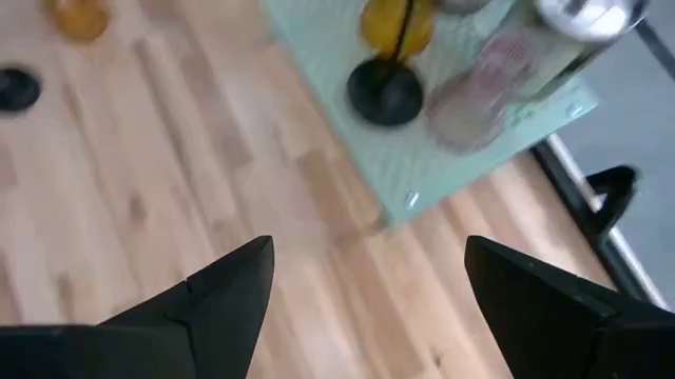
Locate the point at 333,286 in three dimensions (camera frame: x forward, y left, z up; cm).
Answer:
(40.3, 1.3, -11.3)

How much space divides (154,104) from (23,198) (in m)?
0.193

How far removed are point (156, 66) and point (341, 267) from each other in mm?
366

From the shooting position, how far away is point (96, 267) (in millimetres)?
402

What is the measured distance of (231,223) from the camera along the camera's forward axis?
1.366ft

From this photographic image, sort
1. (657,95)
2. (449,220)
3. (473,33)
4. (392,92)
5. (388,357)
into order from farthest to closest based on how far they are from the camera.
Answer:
(657,95) → (449,220) → (388,357) → (473,33) → (392,92)

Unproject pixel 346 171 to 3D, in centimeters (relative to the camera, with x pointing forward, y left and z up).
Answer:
(43.3, -0.2, 2.5)

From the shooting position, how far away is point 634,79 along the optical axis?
144.3 cm

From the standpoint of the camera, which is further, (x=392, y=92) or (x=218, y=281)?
(x=392, y=92)

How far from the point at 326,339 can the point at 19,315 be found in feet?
1.158

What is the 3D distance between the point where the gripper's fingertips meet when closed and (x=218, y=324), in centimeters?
5.5

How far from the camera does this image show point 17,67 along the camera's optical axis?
44.9 cm

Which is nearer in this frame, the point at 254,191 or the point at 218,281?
the point at 218,281

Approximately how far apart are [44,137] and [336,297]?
0.427 metres

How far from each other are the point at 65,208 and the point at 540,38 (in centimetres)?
52.9

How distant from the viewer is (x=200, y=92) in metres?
0.454

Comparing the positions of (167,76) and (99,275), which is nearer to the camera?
(99,275)

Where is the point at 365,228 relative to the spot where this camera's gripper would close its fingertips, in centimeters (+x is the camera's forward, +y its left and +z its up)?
(30.9, -1.4, -2.8)

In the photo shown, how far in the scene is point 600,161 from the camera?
4.407 feet

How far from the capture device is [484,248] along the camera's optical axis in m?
0.094

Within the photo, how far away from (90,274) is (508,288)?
0.472 metres

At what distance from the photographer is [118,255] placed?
40.6cm

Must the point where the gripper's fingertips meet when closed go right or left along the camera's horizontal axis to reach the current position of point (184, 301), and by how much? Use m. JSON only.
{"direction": "left", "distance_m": 0.041}

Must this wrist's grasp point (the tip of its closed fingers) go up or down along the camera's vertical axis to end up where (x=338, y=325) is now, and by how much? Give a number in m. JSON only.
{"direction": "down", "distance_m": 0.137}

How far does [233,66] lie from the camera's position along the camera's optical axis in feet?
1.519

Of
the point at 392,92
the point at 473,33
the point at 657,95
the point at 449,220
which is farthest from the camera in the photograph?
the point at 657,95

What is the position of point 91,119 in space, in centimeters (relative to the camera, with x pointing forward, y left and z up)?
(44.3, 33.3, 9.3)
